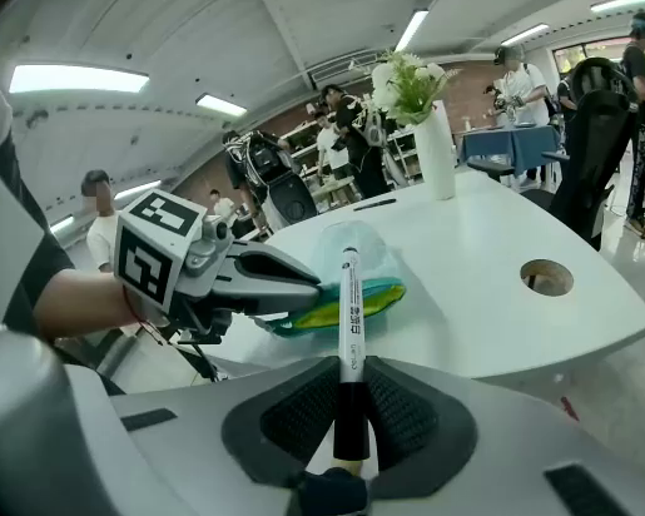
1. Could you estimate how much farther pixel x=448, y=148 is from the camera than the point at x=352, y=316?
0.6 feet
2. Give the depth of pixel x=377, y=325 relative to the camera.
0.6 feet
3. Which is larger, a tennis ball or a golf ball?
A tennis ball is larger than a golf ball.
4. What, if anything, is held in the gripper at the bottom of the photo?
It is holding a white marker pen with a black end.
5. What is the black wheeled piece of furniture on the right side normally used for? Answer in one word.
Sitting
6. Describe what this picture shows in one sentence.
A gripper's-eye view of a busy indoor room shows a white table with a vase of flowers on it, another gripper marked with black-and-white square patterns, and several people in the background.
